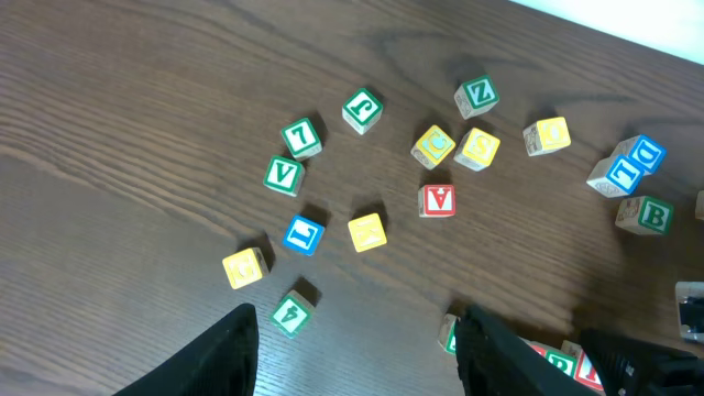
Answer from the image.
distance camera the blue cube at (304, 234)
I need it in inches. 13.3
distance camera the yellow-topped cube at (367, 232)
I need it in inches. 13.3
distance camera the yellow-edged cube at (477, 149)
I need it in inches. 13.7
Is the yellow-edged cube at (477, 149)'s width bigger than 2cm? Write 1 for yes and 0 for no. 1
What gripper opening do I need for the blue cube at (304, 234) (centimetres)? 3.0
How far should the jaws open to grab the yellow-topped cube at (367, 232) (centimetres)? 3.0
